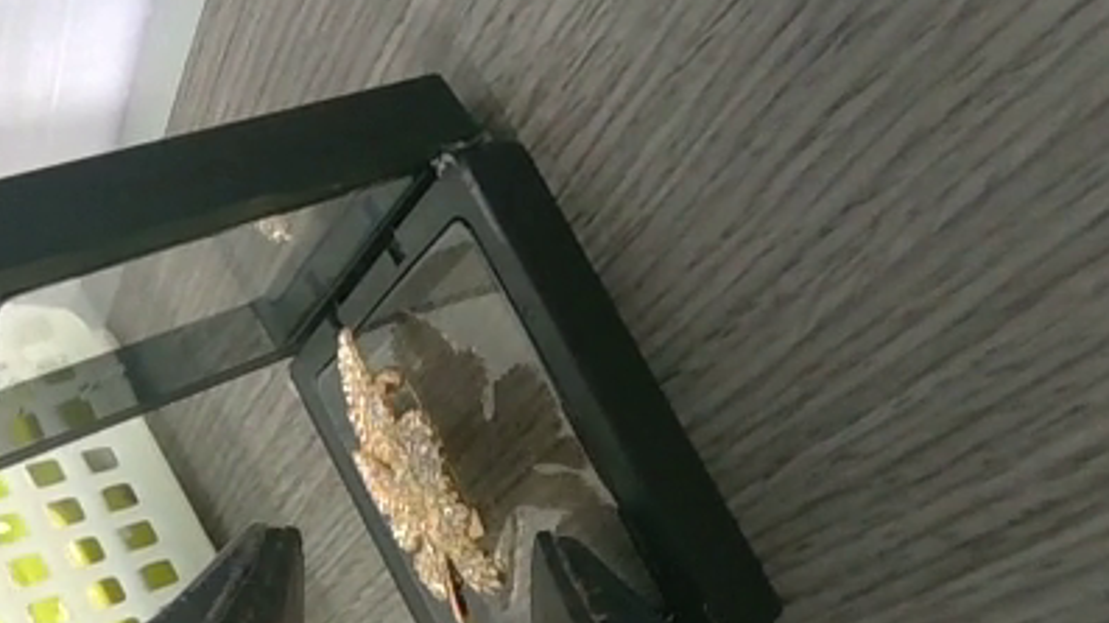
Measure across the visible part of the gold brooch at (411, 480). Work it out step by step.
True size ≈ 4.0 cm
Edge pixels: (338, 336), (465, 584)
Apparent size = √((465 - 338)² + (584 - 336)²) = 279 px
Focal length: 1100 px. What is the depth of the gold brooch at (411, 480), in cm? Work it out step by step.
Distance = focal length × true size / apparent size = 1100 × 4.0 / 279 = 15.8 cm
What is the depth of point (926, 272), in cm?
10.2
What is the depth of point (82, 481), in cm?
25.1
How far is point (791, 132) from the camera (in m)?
0.11
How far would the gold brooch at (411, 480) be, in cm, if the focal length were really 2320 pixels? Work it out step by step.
Distance = focal length × true size / apparent size = 2320 × 4.0 / 279 = 33.3 cm
